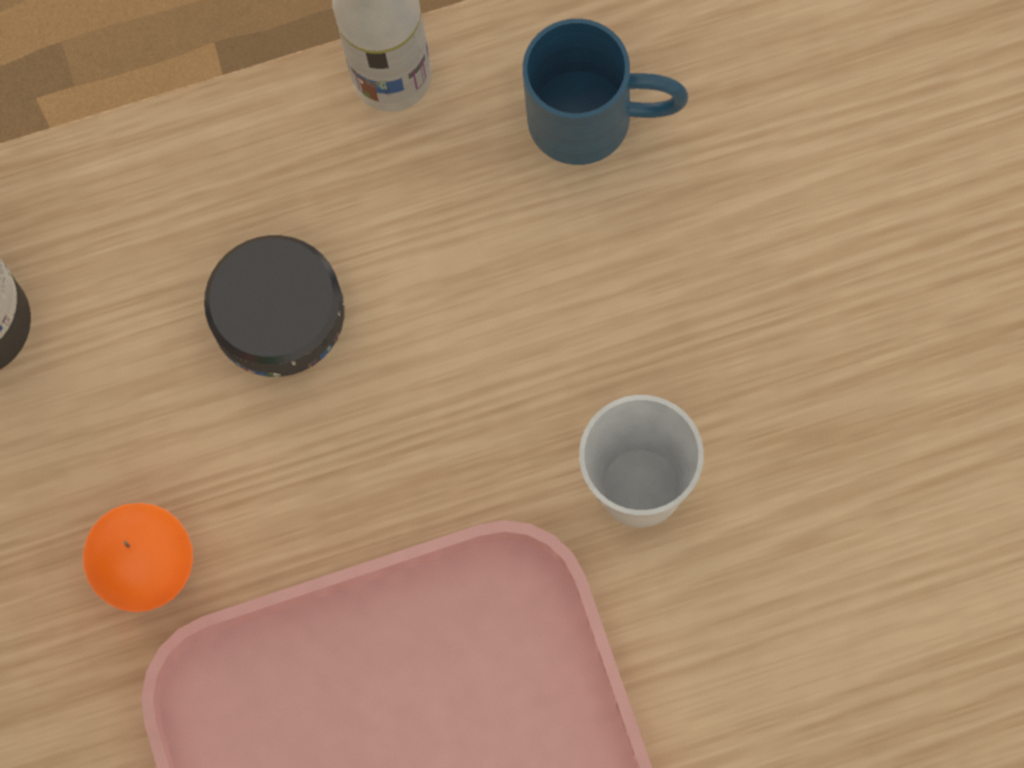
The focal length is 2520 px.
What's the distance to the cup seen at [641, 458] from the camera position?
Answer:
Roughly 1.6 metres
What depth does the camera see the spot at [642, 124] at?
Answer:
Roughly 1.6 metres
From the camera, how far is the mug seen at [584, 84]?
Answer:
Roughly 1.6 metres
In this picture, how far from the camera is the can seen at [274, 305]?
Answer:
Roughly 1.6 metres
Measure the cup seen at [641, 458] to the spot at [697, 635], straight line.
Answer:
Roughly 0.1 metres
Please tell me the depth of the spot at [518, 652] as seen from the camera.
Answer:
Roughly 1.5 metres
